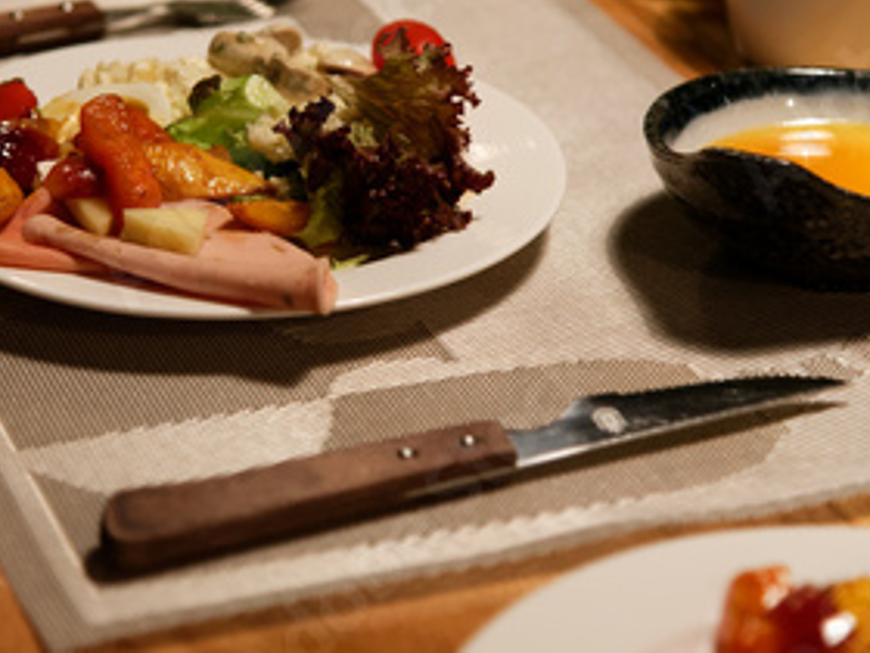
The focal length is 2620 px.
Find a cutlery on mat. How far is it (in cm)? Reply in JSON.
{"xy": [405, 471], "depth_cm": 67.5}
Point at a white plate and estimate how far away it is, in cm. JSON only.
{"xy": [358, 287], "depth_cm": 73.9}
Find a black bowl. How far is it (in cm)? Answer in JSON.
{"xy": [815, 203], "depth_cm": 74.5}
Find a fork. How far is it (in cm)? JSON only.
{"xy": [20, 35], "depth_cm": 92.9}
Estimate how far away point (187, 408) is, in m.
0.723
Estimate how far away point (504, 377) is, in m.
0.739
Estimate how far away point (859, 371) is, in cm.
74.3
